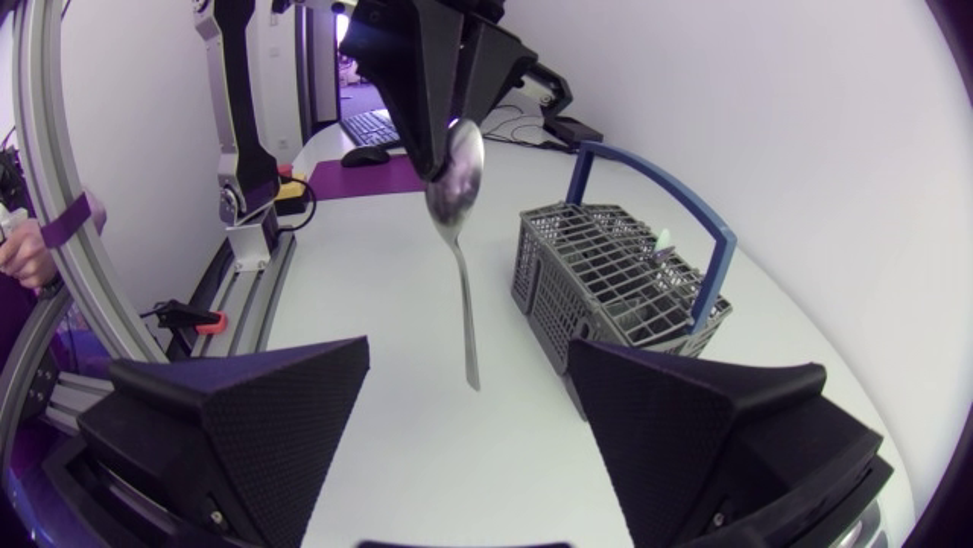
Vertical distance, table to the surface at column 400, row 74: 11.3 inches
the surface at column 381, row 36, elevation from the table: 12.0 inches
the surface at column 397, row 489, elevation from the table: 0.0 inches
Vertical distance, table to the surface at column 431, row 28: 12.1 inches
